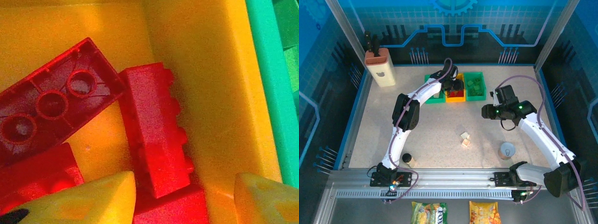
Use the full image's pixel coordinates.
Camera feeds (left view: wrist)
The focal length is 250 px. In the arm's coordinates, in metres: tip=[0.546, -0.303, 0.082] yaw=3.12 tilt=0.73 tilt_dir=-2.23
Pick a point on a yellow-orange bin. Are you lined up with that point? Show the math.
Yellow-orange bin: pixel (187, 18)
Spot straight below the gripper: (157, 171)
Error right in the image ≈ 0.007 m
Error up in the image ≈ 0.069 m
Image right, in the arm's axes = (cos(yaw), sin(yaw)) = (cos(3.12), sin(3.12)) = (-1.000, 0.022)
Image up, in the arm's axes = (-sin(yaw), cos(yaw)) = (-0.022, -1.000)
Move = error right × image right + error up × image up = 0.007 × (-1.000, 0.022) + 0.069 × (-0.022, -1.000) = (-0.009, -0.069) m
Goal = tip + move = (0.546, -0.303) + (-0.009, -0.069) = (0.537, -0.372) m
Distance to move = √((-0.009)² + (-0.069)²) = 0.070 m
Lined up (within 0.02 m)? 0.070 ≥ 0.02, so no
